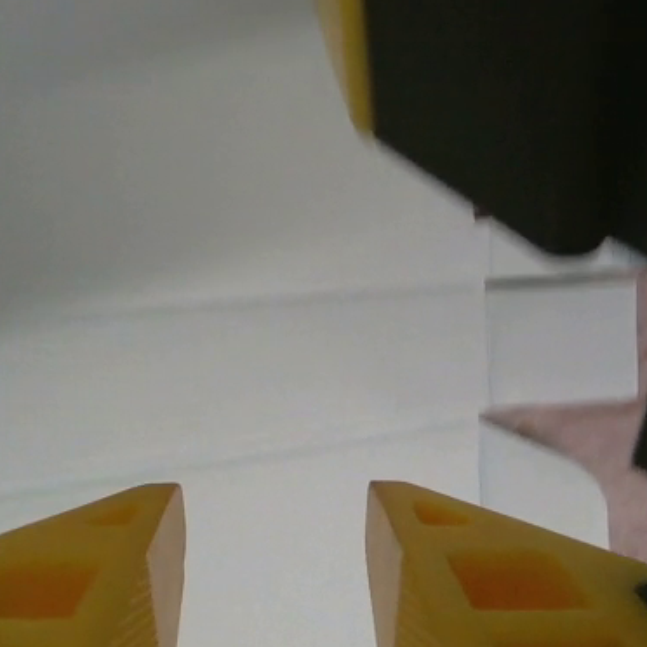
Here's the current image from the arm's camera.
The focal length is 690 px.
* **distance, fingertips to the sheet at (136, 282):** 87 mm.
